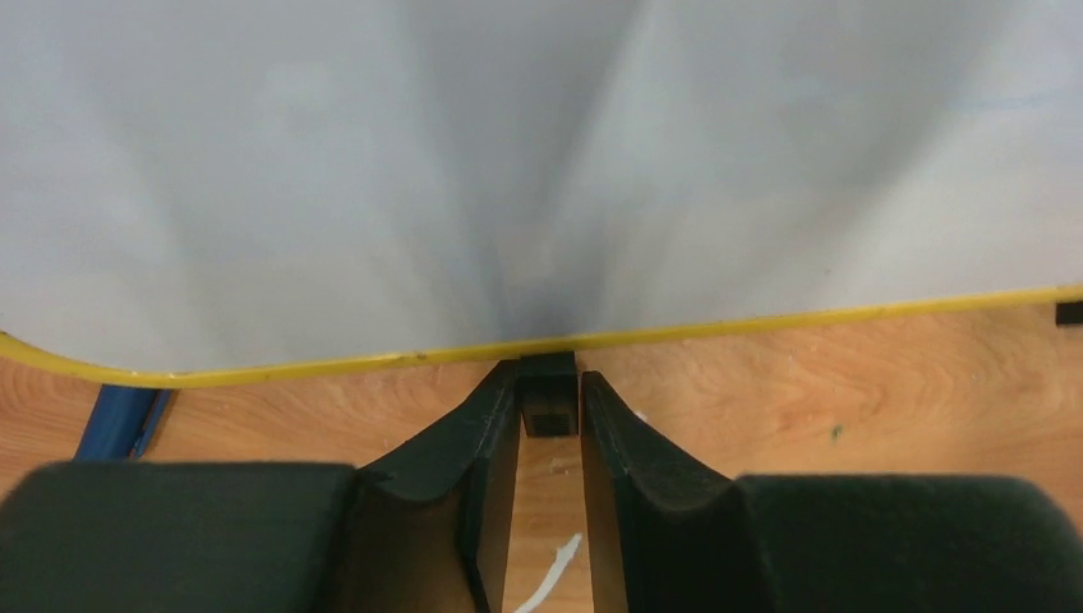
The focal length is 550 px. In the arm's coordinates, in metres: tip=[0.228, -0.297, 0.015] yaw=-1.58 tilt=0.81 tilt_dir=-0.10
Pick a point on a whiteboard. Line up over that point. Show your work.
Whiteboard: at (321, 179)
Spot straight below the gripper: (548, 380)
Offset right in the image ≈ -0.046 m
Offset up in the image ≈ 0.046 m
Image right, in the arm's axes = (cos(yaw), sin(yaw)) = (cos(-1.58), sin(-1.58)) = (-0.009, -1.000)
Image up, in the arm's axes = (-sin(yaw), cos(yaw)) = (1.000, -0.009)
Move = offset right * image right + offset up * image up = -0.046 * (-0.009, -1.000) + 0.046 * (1.000, -0.009) = (0.046, 0.046) m
Goal = tip + move = (0.228, -0.297) + (0.046, 0.046) = (0.274, -0.251) m
Length of the move = sqrt(0.046^2 + 0.046^2) = 0.065 m
Lined up already (within 0.02 m)? 0.065 >= 0.02, so no
